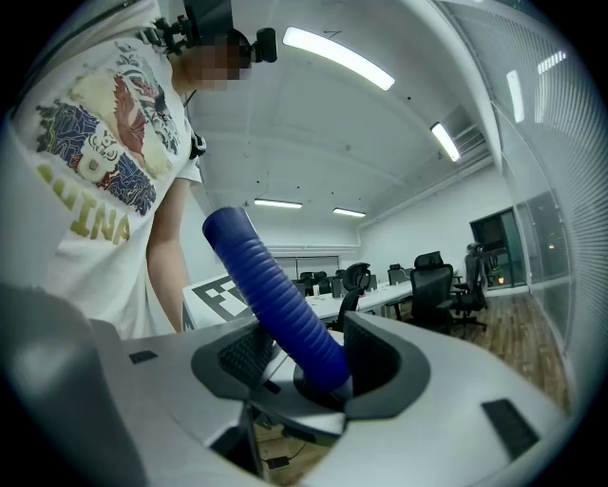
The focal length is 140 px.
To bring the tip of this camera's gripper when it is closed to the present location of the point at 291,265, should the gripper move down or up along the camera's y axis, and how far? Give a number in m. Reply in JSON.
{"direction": "down", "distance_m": 0.677}

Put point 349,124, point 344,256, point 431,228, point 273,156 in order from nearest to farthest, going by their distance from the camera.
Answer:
point 349,124, point 273,156, point 431,228, point 344,256

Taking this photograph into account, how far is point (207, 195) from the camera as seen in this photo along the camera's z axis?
3488 millimetres

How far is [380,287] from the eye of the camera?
2.29m

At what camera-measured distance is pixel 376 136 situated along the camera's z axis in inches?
93.75

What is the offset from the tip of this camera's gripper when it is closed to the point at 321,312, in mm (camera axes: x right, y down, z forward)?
(130, 549, 1122)

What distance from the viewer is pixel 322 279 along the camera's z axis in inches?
113.14

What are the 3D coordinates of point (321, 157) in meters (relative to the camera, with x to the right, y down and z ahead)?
(0.308, -1.993, 2.937)

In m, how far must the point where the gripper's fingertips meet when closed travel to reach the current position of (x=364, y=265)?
0.83

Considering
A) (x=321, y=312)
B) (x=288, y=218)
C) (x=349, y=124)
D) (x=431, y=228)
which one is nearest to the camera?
(x=321, y=312)

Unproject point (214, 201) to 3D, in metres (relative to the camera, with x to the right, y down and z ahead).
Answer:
(-2.976, -1.418, 3.991)

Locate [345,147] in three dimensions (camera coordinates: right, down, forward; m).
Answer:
(0.806, -2.111, 2.701)

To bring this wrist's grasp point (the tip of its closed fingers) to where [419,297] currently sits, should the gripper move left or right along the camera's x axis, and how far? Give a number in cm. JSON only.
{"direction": "right", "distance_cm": 130.7}

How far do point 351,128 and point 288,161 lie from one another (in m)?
1.51

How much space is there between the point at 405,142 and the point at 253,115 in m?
3.13

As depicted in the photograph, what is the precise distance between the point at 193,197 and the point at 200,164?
923 millimetres

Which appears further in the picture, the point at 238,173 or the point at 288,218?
the point at 288,218

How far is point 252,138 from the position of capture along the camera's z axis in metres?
2.25

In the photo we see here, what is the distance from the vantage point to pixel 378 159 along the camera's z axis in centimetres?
298.4

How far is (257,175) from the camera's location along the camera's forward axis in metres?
3.30

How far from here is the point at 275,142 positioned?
7.808ft

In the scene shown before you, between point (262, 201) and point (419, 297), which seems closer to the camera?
point (419, 297)

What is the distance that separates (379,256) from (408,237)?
4.396ft

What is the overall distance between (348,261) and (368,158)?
4006 mm

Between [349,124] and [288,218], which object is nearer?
[349,124]

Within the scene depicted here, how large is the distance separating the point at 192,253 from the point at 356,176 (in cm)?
429.5

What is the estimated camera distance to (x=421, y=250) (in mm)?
3608
